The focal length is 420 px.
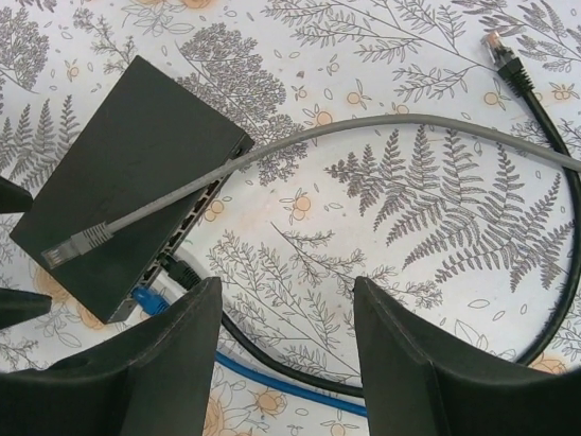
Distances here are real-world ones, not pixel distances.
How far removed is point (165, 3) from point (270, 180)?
0.163m

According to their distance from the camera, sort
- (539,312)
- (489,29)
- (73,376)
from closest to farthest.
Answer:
(73,376), (539,312), (489,29)

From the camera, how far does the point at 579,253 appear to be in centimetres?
24.5

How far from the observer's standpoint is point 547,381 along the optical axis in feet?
0.135

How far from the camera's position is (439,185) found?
0.269 metres

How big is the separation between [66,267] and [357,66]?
24.2 cm

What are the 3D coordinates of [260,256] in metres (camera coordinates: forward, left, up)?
(0.284, 0.021, -0.026)

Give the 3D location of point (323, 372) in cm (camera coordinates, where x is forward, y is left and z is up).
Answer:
(26.8, -2.2, -10.1)

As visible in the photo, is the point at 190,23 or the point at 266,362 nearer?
the point at 266,362

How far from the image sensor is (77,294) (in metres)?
0.277

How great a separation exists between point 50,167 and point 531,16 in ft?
1.175

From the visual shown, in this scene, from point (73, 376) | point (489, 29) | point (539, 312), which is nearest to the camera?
point (73, 376)

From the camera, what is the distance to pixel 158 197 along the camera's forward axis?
10.86 inches

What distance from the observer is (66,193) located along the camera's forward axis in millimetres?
288

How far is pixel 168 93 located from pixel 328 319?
0.607 ft

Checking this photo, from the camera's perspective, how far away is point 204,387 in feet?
0.383

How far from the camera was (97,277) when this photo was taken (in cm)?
27.6

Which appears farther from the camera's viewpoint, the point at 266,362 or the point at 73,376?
the point at 266,362

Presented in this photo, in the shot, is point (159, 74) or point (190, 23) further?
point (190, 23)

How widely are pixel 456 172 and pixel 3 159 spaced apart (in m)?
0.342

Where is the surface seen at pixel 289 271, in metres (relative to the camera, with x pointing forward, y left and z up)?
(0.280, 0.000, -0.036)

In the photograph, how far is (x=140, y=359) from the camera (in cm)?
7.6

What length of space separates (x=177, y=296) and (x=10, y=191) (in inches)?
4.84
